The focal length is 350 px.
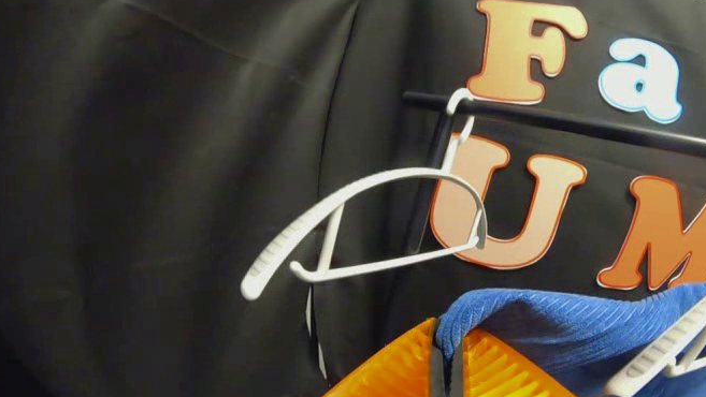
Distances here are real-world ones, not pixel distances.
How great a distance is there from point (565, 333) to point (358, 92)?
2.705 feet

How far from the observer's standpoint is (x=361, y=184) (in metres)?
0.23

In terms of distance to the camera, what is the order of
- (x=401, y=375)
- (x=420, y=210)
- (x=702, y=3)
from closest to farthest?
(x=401, y=375) < (x=420, y=210) < (x=702, y=3)

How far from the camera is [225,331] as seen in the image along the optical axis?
65.6 cm

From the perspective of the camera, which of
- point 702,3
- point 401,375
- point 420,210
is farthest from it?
point 702,3

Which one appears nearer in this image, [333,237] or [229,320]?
[333,237]

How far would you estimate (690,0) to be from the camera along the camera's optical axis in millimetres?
443

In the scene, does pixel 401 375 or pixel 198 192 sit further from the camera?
pixel 198 192

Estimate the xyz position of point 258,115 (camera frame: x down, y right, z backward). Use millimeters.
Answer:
(-179, -198, -659)

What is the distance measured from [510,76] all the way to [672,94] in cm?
42.0

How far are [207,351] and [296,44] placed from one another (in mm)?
772

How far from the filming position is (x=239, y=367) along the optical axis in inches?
27.41

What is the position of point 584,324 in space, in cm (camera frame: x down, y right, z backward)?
(6.5, 9.0, -11.2)

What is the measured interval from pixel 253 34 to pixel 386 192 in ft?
1.82

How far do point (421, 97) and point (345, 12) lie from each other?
666mm

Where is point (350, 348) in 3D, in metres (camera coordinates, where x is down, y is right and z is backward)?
(0.506, -0.036, -0.946)

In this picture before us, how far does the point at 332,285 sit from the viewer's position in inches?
35.06

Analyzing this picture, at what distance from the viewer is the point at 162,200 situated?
0.49m

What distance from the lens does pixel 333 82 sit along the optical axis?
2.785 feet

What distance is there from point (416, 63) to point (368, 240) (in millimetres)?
545

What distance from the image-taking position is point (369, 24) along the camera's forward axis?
0.84 metres

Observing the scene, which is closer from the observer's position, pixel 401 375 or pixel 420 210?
pixel 401 375

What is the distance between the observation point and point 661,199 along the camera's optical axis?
0.54 metres
